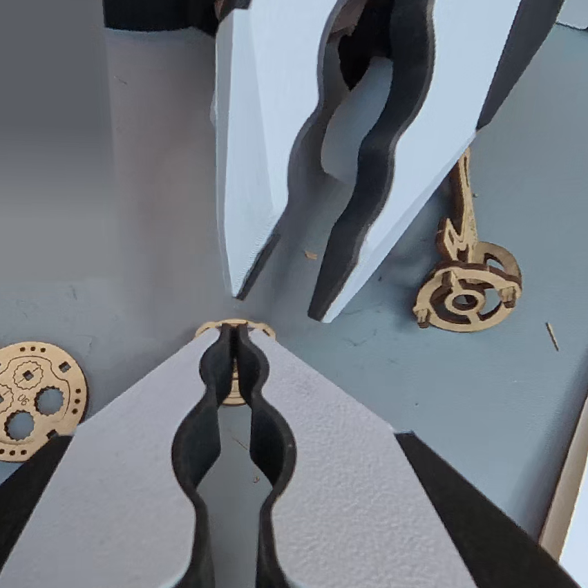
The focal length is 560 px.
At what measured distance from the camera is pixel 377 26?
0.18 metres

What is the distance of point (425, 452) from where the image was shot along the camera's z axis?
91 mm

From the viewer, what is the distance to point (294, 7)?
0.14 m

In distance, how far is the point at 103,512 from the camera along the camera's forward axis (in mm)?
74

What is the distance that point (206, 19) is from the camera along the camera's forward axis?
247mm

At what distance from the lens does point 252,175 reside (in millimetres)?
139

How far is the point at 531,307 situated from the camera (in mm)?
200

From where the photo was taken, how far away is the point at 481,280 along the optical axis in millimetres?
180

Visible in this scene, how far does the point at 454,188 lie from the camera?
21.4cm
